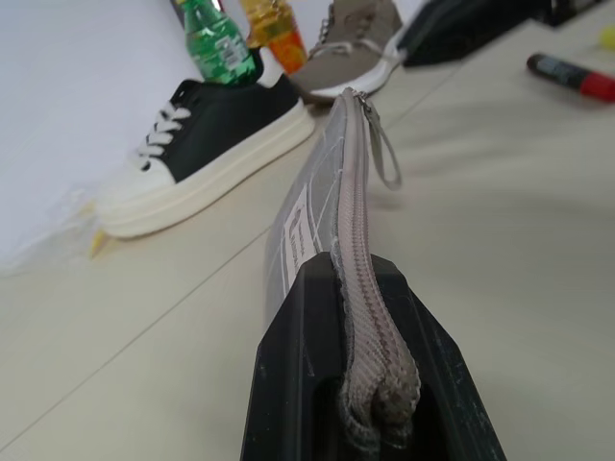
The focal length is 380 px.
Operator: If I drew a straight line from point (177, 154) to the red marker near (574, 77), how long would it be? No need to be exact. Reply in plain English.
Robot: About 37 centimeters.
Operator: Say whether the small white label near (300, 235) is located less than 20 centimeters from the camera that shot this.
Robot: yes
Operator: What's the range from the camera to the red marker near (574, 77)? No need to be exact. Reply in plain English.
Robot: It's roughly 32 centimeters from the lens.
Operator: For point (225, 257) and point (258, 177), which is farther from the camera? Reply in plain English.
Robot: I'd go with point (258, 177).
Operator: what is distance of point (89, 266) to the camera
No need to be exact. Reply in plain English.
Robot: I'd say 40 centimeters.
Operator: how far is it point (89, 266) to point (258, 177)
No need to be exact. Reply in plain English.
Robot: Looks like 20 centimeters.
